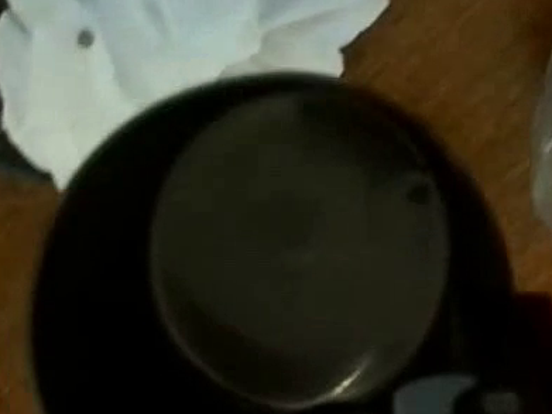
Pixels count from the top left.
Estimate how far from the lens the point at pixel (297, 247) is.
193 mm

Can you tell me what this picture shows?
A blurry, dim close-up shows a large dark round object with a grayish circular area inside it, next to crumpled white material on a brown wood-like surface.

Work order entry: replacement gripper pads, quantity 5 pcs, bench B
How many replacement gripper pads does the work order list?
5 pcs

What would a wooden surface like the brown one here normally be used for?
A surface like that is normally used for setting things down on.

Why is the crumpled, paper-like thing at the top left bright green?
It isn't green; the crumpled, paper-like thing is white.

